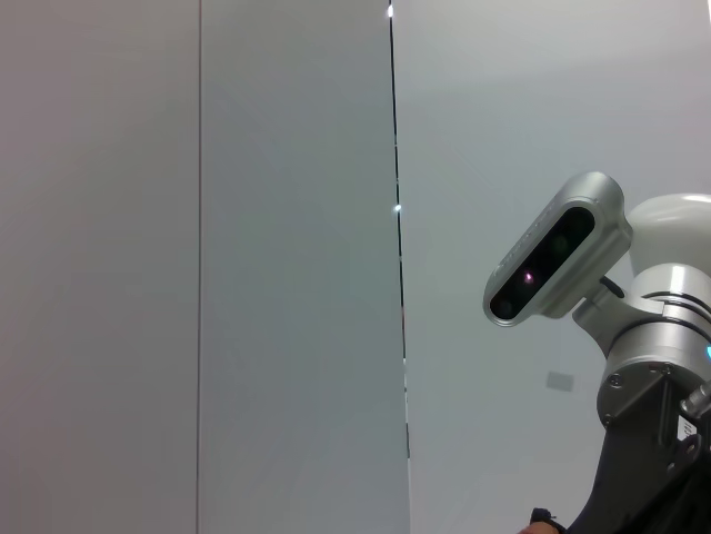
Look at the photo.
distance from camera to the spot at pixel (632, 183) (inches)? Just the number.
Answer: 31.1
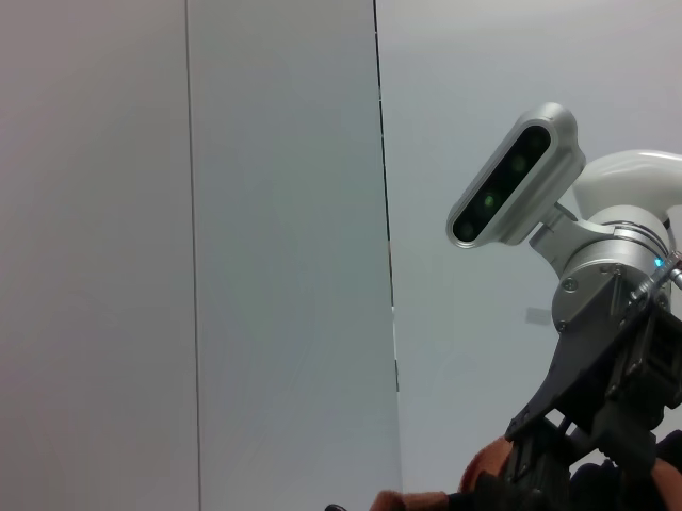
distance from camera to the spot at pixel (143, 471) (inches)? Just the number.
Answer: 19.8
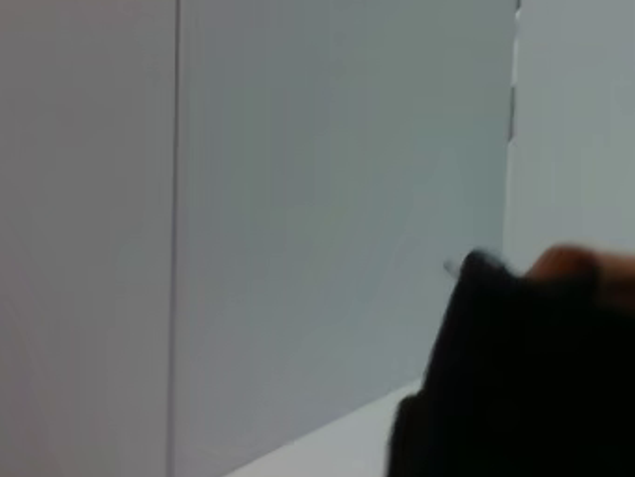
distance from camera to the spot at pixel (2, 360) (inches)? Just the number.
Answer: 19.4
